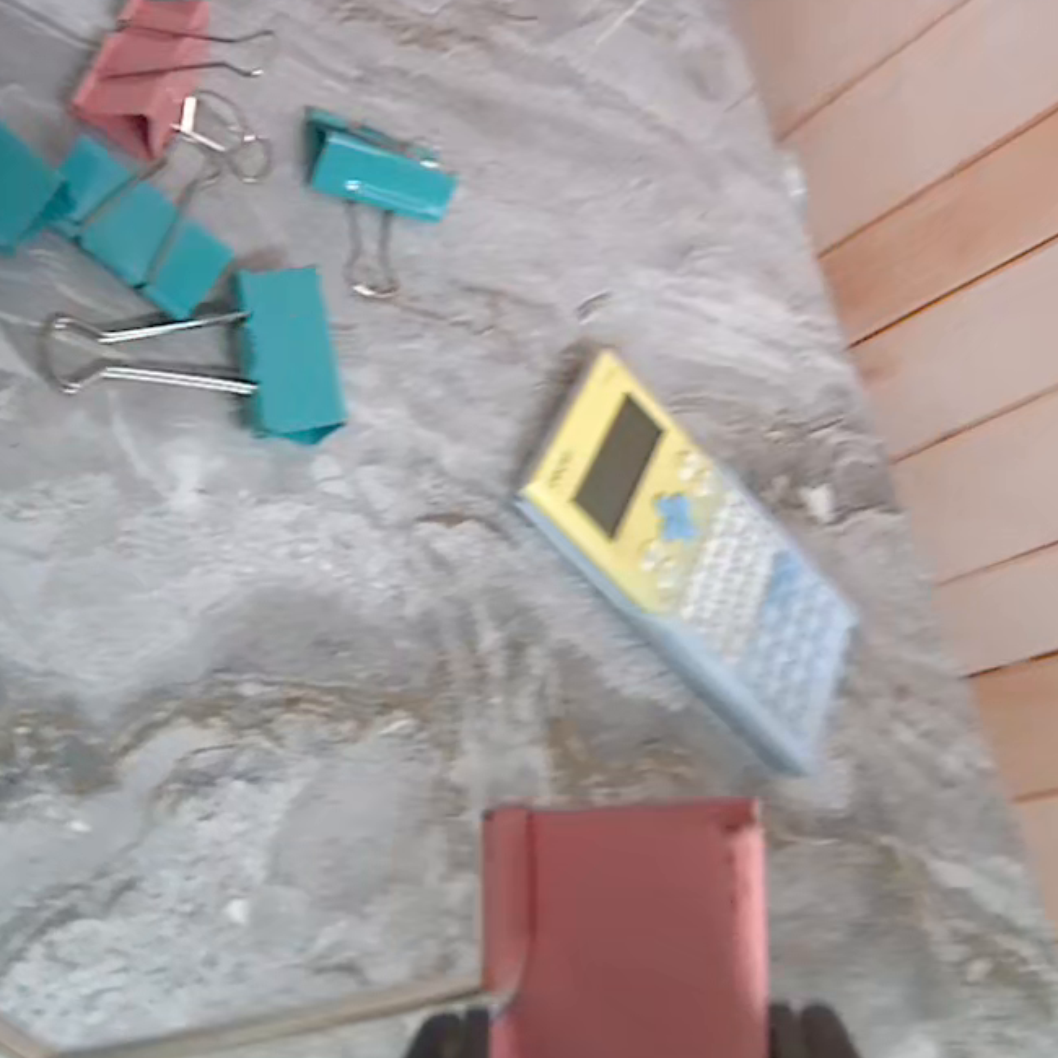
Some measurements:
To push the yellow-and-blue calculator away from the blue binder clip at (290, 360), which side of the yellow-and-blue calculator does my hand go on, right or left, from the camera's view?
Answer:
left
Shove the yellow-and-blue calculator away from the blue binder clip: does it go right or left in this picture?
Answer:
right
